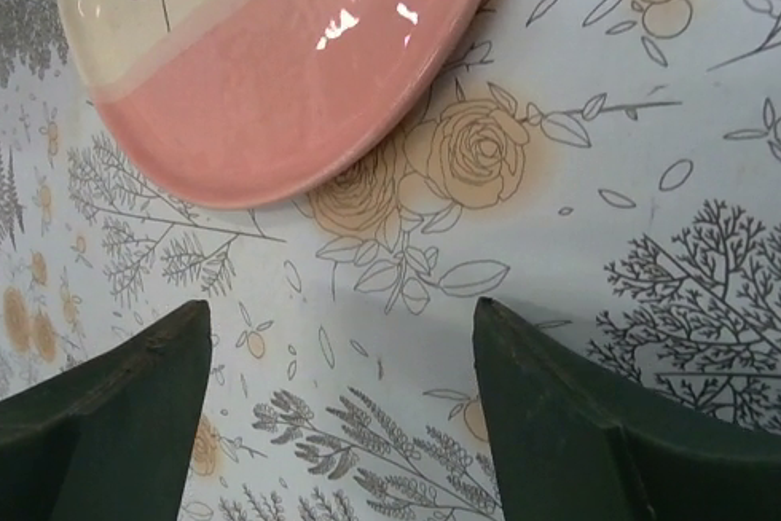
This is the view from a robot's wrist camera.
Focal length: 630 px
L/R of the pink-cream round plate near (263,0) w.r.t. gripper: Left.
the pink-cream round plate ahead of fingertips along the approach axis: 8.6 centimetres.
